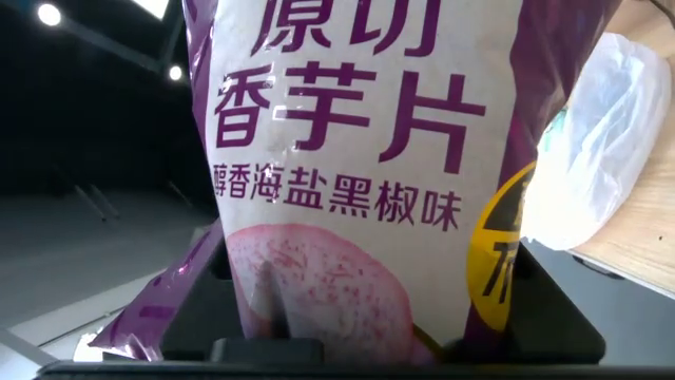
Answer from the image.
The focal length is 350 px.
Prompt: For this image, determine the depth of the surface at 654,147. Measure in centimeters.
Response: Around 38.3cm.

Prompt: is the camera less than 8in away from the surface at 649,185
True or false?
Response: False.

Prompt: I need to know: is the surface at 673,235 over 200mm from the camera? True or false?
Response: True.

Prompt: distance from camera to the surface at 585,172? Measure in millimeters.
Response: Around 394mm.

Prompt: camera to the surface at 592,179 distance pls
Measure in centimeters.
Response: Around 39.2cm.

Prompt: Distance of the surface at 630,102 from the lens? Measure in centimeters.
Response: Around 37.8cm.

